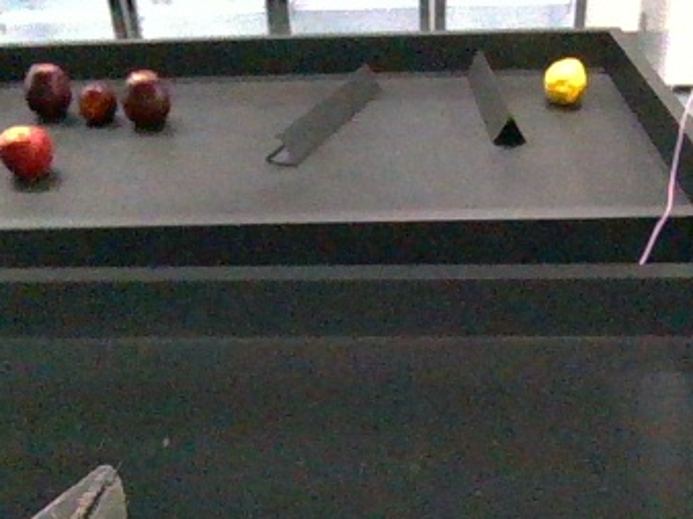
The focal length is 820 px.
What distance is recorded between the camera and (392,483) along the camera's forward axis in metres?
0.652

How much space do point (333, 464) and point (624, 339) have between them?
1.112 feet

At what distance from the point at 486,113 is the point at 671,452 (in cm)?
78.4

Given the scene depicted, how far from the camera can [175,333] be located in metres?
0.854

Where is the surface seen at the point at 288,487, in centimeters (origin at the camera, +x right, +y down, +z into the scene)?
(-4.7, 18.5, 65.7)

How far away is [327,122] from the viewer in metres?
1.343

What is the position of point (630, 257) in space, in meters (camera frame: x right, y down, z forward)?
(0.316, -0.002, 0.895)

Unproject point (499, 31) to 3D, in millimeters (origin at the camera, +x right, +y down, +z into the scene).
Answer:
(290, -428, 1560)

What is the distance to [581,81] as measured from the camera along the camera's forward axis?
1.381 metres

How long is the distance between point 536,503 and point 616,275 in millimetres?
268

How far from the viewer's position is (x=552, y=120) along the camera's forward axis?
1353 mm

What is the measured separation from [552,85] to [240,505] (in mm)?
997

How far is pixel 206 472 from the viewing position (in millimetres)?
677

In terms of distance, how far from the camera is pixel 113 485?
10.3 cm

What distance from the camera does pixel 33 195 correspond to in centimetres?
116.9

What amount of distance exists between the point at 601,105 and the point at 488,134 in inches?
9.54

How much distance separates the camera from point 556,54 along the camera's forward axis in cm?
156.5
